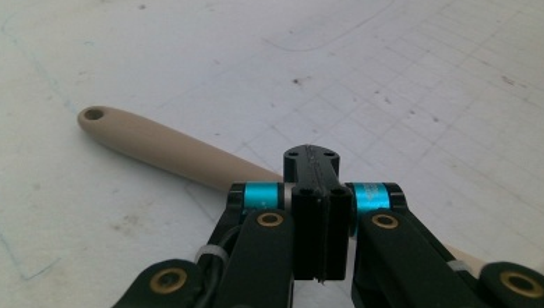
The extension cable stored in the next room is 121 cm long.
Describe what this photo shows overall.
A black robotic gripper with shiny blue parts and brass-coloured rings reaches in from the bottom of the photo. Behind it, a beige handle with a hole near its rounded end lies on a whitish surface marked with faint lines and smudges.
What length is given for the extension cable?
121 cm
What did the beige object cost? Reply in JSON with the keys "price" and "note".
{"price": null, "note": "The photo doesn't show what the beige object cost, so I can't tell."}
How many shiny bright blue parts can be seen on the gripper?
Two
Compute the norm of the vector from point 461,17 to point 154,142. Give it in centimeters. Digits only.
26.6
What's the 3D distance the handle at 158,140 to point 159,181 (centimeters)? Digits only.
2.1
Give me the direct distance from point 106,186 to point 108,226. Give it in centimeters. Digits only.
2.2
